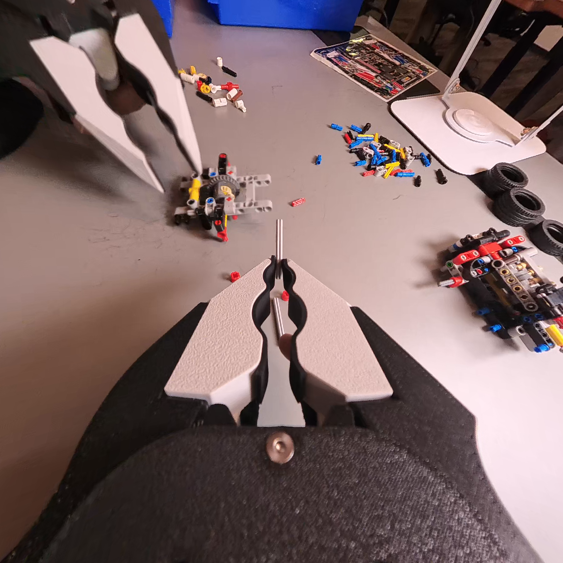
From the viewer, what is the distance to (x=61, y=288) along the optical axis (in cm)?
17.5

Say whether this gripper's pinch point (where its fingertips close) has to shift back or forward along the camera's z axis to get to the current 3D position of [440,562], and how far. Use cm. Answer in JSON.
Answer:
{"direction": "back", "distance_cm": 11.6}

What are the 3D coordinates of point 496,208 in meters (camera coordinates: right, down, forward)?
(0.258, -0.088, 0.283)

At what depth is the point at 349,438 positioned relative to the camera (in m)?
0.051

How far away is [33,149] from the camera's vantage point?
22.8 cm

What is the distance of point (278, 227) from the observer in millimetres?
152

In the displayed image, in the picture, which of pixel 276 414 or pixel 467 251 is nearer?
pixel 276 414

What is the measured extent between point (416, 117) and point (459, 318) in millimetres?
319

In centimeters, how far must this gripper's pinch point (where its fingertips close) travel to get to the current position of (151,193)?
16.0

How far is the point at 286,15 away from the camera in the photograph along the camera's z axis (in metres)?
0.420

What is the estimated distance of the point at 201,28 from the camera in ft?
1.284

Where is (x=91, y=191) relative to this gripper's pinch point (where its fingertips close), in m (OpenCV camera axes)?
(-0.175, -0.068, 0.064)

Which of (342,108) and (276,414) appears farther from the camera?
(342,108)

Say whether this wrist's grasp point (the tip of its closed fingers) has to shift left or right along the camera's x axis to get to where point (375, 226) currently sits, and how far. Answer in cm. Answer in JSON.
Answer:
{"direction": "right", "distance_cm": 9.9}

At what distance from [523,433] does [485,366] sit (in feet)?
0.158

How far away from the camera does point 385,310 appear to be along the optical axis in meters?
0.206

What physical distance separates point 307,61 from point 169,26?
21.2cm

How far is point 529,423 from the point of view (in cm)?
18.0

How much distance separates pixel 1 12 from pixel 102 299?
17.6cm

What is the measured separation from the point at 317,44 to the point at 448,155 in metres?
0.322

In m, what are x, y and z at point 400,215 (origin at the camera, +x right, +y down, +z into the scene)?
(0.132, -0.073, 0.262)

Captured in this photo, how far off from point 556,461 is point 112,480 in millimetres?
278

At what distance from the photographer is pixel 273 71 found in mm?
363

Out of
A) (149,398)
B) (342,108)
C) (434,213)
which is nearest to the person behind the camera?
(149,398)

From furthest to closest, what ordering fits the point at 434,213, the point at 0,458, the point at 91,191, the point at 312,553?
the point at 434,213 > the point at 91,191 > the point at 0,458 > the point at 312,553

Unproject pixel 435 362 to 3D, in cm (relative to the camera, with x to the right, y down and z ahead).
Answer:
(12.5, 6.6, 19.2)
